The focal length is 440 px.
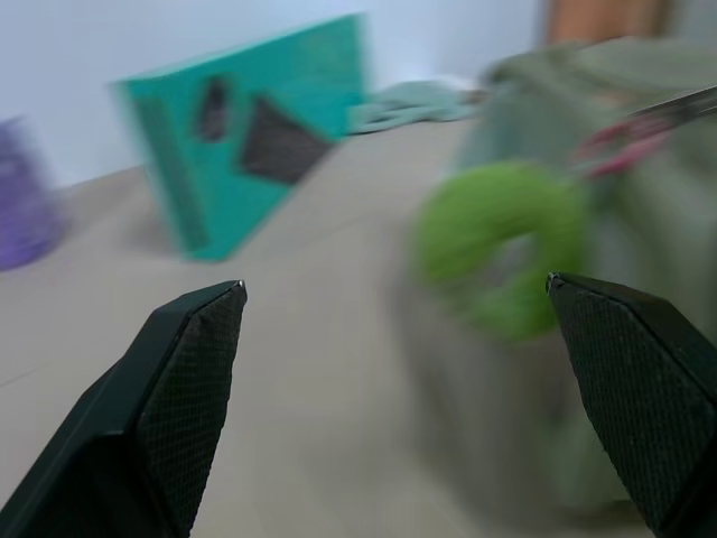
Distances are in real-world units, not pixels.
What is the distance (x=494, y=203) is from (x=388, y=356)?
162 millimetres

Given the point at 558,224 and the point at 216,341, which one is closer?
the point at 216,341

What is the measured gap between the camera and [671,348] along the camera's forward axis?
6.4cm

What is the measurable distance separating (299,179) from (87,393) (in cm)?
47.7

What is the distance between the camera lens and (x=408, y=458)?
0.706ft

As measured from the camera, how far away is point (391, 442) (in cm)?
22.4

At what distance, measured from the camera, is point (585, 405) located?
0.086 metres

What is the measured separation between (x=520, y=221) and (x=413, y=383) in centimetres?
14.6

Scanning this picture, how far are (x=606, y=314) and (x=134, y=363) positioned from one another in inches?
3.12

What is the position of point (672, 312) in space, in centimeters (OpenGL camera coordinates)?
(5.2, -0.7, -7.2)

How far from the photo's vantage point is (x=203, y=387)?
2.93 inches

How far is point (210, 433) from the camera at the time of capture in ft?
0.249

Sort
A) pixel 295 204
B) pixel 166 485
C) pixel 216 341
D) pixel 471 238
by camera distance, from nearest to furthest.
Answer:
pixel 166 485
pixel 216 341
pixel 471 238
pixel 295 204

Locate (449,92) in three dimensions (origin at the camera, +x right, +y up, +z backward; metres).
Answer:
(0.148, 0.294, -0.725)

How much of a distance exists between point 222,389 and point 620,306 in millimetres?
73

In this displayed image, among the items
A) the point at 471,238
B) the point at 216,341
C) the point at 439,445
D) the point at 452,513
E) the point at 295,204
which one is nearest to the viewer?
the point at 216,341

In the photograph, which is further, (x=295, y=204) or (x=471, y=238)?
(x=295, y=204)

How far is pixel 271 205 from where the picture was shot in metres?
0.462

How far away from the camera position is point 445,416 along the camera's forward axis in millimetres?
234

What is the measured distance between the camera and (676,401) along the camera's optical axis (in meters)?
0.062

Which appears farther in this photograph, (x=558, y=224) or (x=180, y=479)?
(x=558, y=224)

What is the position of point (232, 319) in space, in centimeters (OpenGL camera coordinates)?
(-2.7, -1.1, -9.3)
